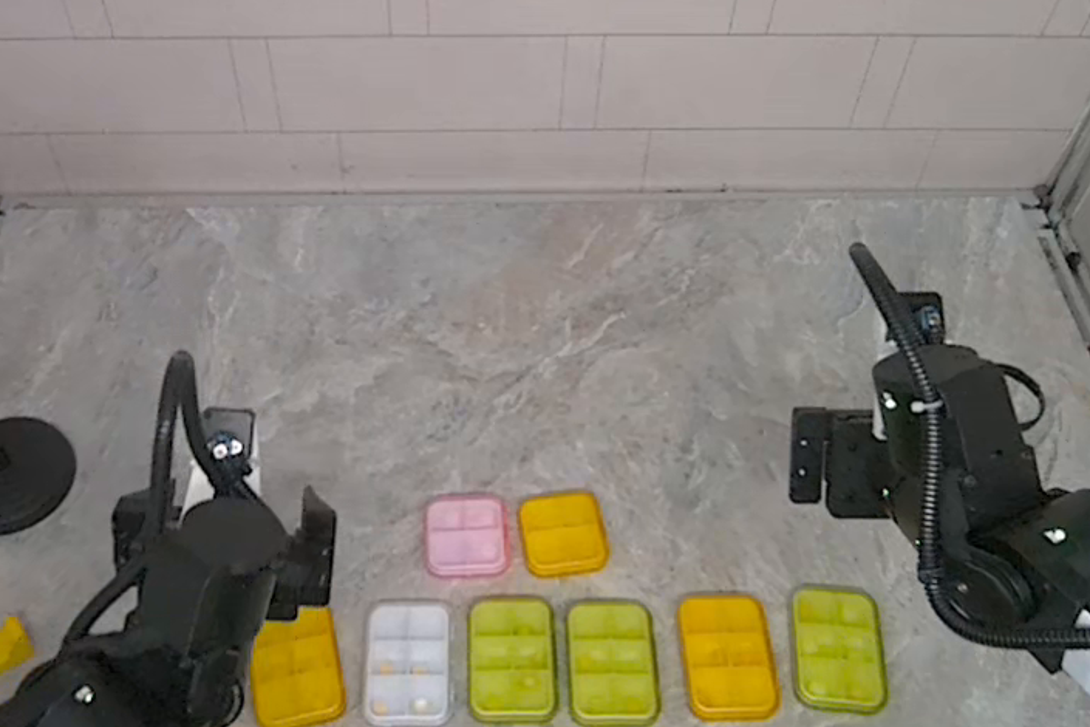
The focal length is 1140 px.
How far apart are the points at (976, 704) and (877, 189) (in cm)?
57.3
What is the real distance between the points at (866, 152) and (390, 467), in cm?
62.4
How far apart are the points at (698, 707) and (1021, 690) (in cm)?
25.5
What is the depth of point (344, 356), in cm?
109.9
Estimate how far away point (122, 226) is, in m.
1.198
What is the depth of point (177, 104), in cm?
117.0
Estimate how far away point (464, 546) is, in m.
0.954
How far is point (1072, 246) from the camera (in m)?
1.246
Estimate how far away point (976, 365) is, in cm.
61.2
